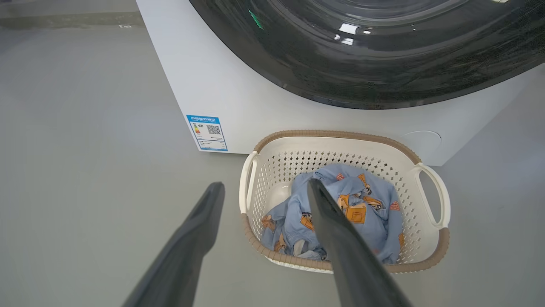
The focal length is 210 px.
<question>Which has the lower depth value, the spot at <199, 134> or the spot at <428, 249>?</question>
<answer>Between the spot at <199, 134> and the spot at <428, 249>, the lens is nearest to the spot at <428, 249>.</answer>
<question>Which is nearer to us in this shot, the spot at <96, 49> or the spot at <441, 121>?</question>
<answer>Depth-wise, of the spot at <96, 49> and the spot at <441, 121>, the nearer is the spot at <441, 121>.</answer>
<question>Say the depth of the spot at <396, 70>.</question>
<answer>Measured from the camera, the spot at <396, 70> is 26 cm away.</answer>
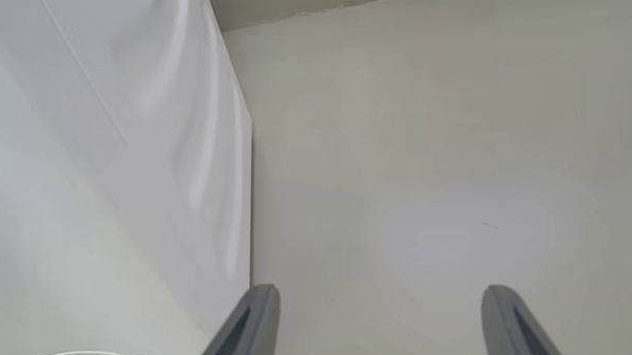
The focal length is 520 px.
<question>Which has the lower depth value, the spot at <257, 348> or the spot at <479, 237>?</question>
<answer>Between the spot at <257, 348> and the spot at <479, 237>, the lens is nearest to the spot at <257, 348>.</answer>
<question>Which is nearer to us in this shot, the spot at <27, 274> or the spot at <477, 121>?</question>
<answer>Depth-wise, of the spot at <27, 274> and the spot at <477, 121>, the nearer is the spot at <27, 274>.</answer>
<question>Say the depth of the spot at <362, 71>.</question>
<answer>Measured from the camera, the spot at <362, 71> is 81 cm away.</answer>
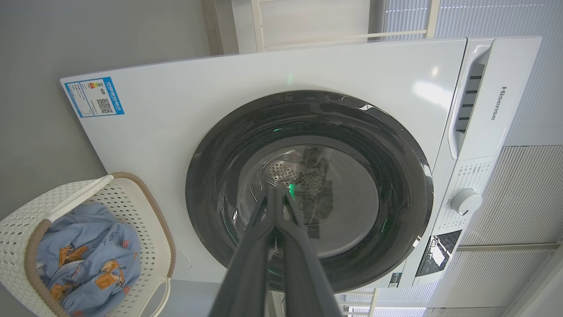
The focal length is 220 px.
<question>Which has the lower depth value, the spot at <99, 38> or the spot at <368, 78>?</question>
<answer>Between the spot at <99, 38> and the spot at <368, 78>, the lens is nearest to the spot at <368, 78>.</answer>
<question>Which is nearer to us in this shot, the spot at <179, 196> or the spot at <371, 119>?</question>
<answer>Depth-wise, of the spot at <179, 196> and the spot at <371, 119>, the nearer is the spot at <371, 119>.</answer>
<question>Say the depth of the spot at <78, 60>.</question>
<answer>Measured from the camera, the spot at <78, 60> is 41 cm away.</answer>
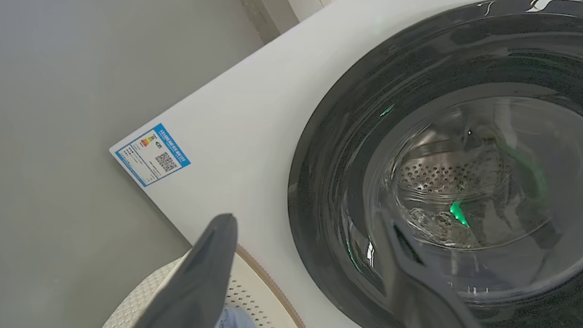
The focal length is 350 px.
<question>Which has the lower depth value, the spot at <105, 312> or the spot at <388, 93>?</question>
<answer>Between the spot at <105, 312> and the spot at <388, 93>, the lens is nearest to the spot at <388, 93>.</answer>
<question>Which is nearer to us in this shot, the spot at <179, 237> or the spot at <182, 32>?</question>
<answer>Depth-wise, of the spot at <179, 237> and the spot at <182, 32>, the nearer is the spot at <179, 237>.</answer>
<question>Say the depth of the spot at <130, 183>.</question>
<answer>Measured from the camera, the spot at <130, 183> is 55 cm away.</answer>
